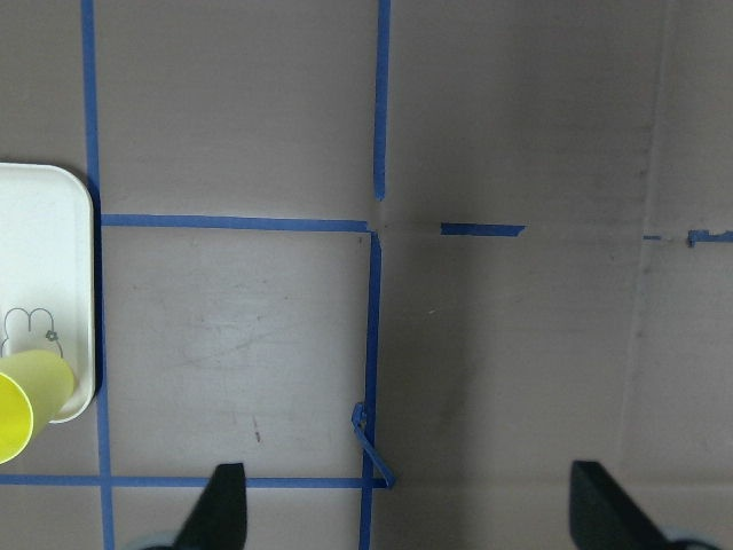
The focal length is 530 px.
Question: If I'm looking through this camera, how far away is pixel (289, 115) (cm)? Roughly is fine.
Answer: ~44 centimetres

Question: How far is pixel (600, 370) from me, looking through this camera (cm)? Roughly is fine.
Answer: ~49 centimetres

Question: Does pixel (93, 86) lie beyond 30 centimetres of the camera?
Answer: Yes

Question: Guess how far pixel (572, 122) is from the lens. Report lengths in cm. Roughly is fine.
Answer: ~45 centimetres

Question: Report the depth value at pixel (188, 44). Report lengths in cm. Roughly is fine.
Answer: ~43 centimetres

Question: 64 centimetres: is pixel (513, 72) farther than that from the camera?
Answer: No

